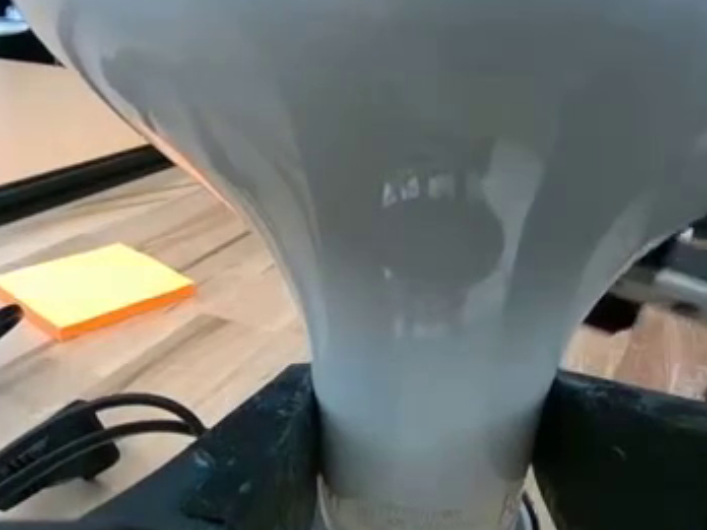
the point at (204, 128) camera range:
6.2 cm
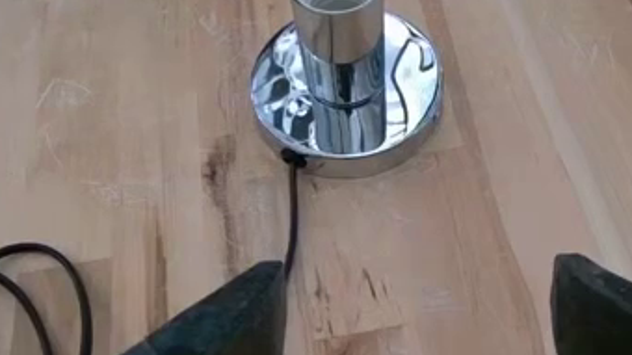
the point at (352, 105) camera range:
29.1 cm
